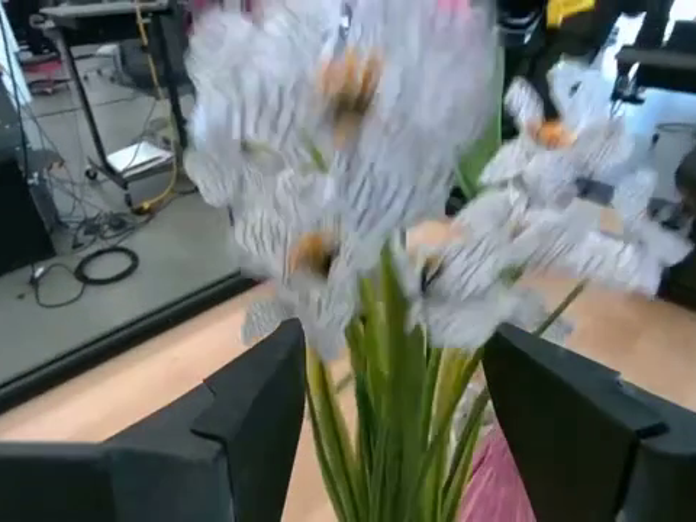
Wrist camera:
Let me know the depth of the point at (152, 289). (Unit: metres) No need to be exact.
approximately 2.28m
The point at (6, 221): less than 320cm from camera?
yes
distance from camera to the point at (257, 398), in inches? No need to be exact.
approximately 3in
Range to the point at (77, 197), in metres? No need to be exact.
approximately 3.14m
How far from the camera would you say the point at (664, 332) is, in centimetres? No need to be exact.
approximately 49cm
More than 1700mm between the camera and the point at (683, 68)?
no
